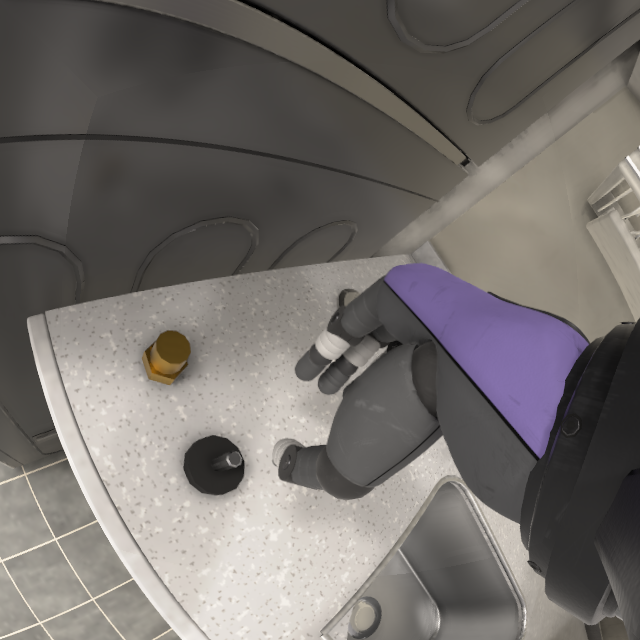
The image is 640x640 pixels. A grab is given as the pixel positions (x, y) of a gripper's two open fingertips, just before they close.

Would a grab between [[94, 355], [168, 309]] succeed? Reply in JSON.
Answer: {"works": false, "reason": "misses"}

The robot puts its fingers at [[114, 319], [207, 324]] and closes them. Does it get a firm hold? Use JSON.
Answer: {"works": false, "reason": "misses"}

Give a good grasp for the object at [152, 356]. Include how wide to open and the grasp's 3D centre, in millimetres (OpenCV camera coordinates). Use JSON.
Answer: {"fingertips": [[132, 342], [195, 383]], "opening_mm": 52, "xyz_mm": [-106, 29, 205]}

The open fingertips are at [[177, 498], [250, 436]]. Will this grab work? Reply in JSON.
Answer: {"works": true}

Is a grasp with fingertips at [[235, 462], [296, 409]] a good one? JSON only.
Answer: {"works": false, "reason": "slips"}

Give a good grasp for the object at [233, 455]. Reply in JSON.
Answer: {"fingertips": [[199, 421], [233, 508]]}

